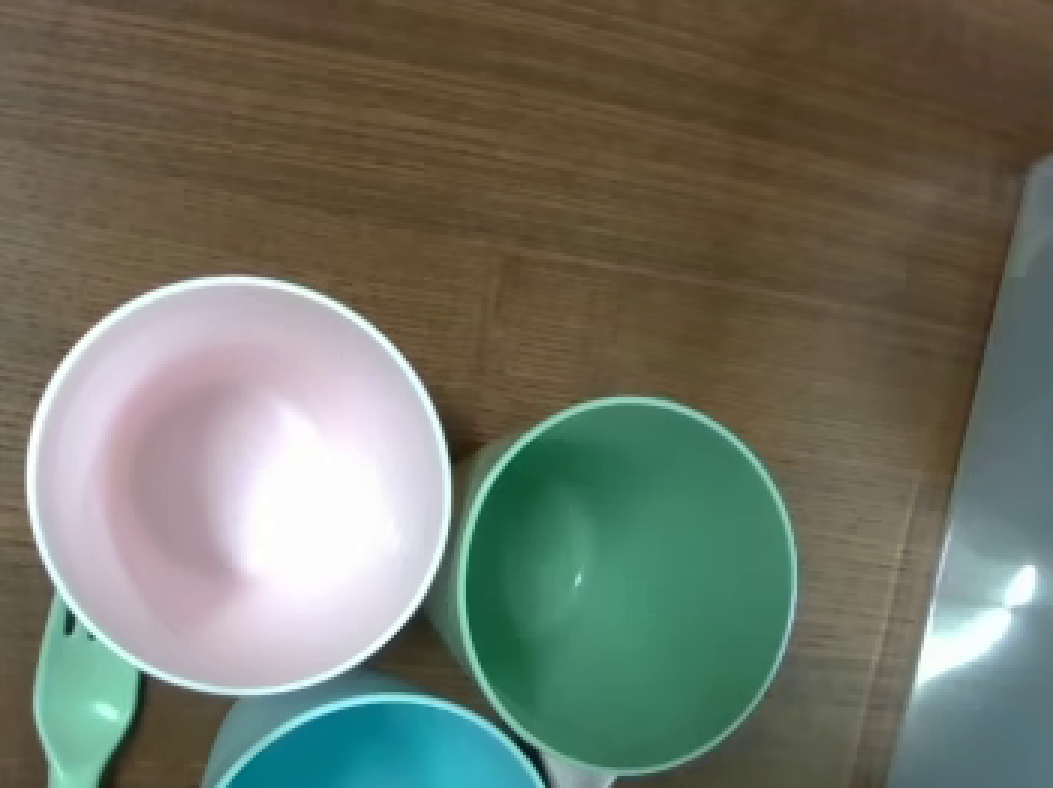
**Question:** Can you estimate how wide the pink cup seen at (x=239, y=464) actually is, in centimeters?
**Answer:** Around 7.6 cm across.

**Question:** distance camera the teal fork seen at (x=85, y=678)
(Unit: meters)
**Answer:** About 0.247 m.

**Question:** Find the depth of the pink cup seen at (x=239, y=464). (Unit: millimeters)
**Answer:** Somewhere near 256 mm.

